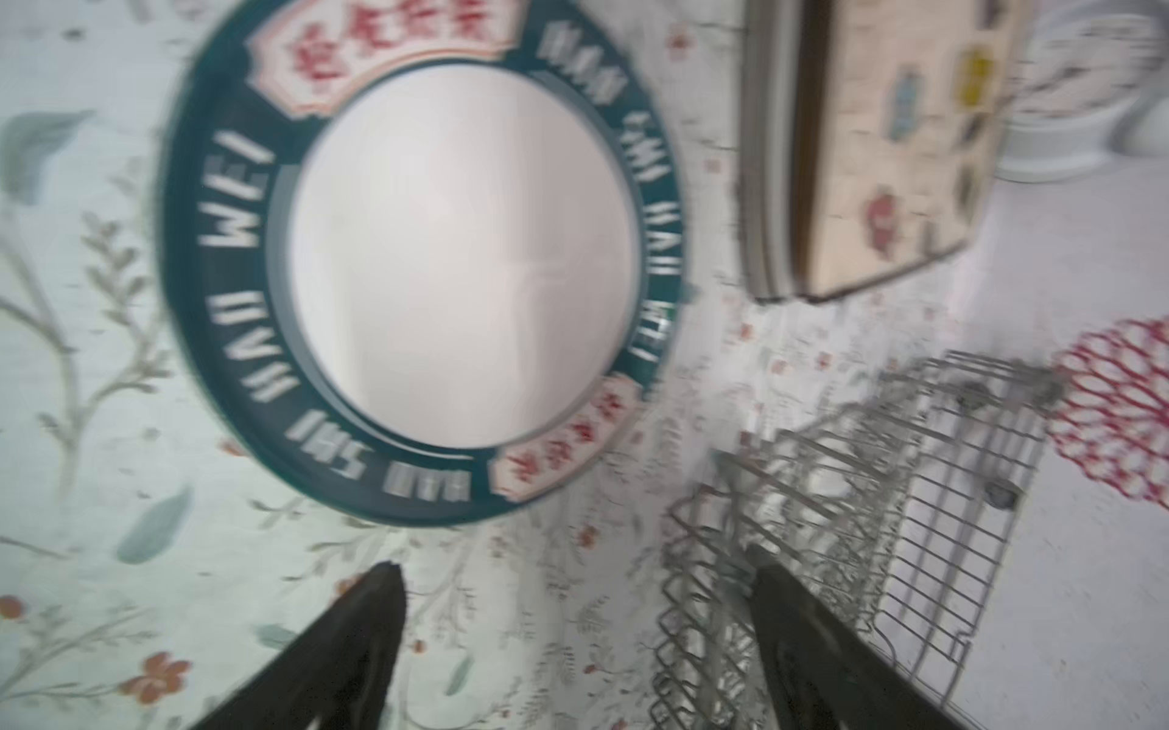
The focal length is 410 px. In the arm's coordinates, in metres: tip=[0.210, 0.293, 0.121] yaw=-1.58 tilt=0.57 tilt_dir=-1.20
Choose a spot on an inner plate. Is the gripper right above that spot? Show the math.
Inner plate: at (464, 232)
Going straight down, the gripper lands at: (463, 434)
Error right in the picture: about 0.007 m
Error up in the picture: about 0.074 m
Picture right, in the arm's axes = (cos(yaw), sin(yaw)) = (cos(-1.58), sin(-1.58)) = (-0.009, -1.000)
Picture up, in the arm's axes = (-sin(yaw), cos(yaw)) = (1.000, -0.009)
Move = error right * picture right + error up * picture up = 0.007 * (-0.009, -1.000) + 0.074 * (1.000, -0.009) = (0.074, -0.008) m
Goal = tip + move = (0.210, 0.293) + (0.074, -0.008) = (0.284, 0.285) m
Distance to move = sqrt(0.074^2 + (-0.008)^2) = 0.074 m
Lined up (within 0.02 m)? 0.074 >= 0.02, so no
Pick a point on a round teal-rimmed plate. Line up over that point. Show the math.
Round teal-rimmed plate: at (424, 226)
Going straight down, the gripper lands at: (463, 434)
Error right in the picture: about -0.008 m
Error up in the picture: about 0.076 m
Picture right, in the arm's axes = (cos(yaw), sin(yaw)) = (cos(-1.58), sin(-1.58)) = (-0.009, -1.000)
Picture up, in the arm's axes = (-sin(yaw), cos(yaw)) = (1.000, -0.009)
Move = error right * picture right + error up * picture up = -0.008 * (-0.009, -1.000) + 0.076 * (1.000, -0.009) = (0.076, 0.007) m
Goal = tip + move = (0.210, 0.293) + (0.076, 0.007) = (0.286, 0.300) m
Distance to move = sqrt(0.076^2 + 0.007^2) = 0.076 m
Lined up already (within 0.02 m)? 0.076 >= 0.02, so no
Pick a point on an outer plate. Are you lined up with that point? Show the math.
Outer plate: at (294, 56)
Going straight down, the gripper lands at: (463, 434)
Error right in the picture: about -0.039 m
Error up in the picture: about 0.116 m
Picture right, in the arm's axes = (cos(yaw), sin(yaw)) = (cos(-1.58), sin(-1.58)) = (-0.009, -1.000)
Picture up, in the arm's axes = (-sin(yaw), cos(yaw)) = (1.000, -0.009)
Move = error right * picture right + error up * picture up = -0.039 * (-0.009, -1.000) + 0.116 * (1.000, -0.009) = (0.116, 0.038) m
Goal = tip + move = (0.210, 0.293) + (0.116, 0.038) = (0.326, 0.331) m
Distance to move = sqrt(0.116^2 + 0.038^2) = 0.122 m
Lined up (within 0.02 m)? 0.122 >= 0.02, so no
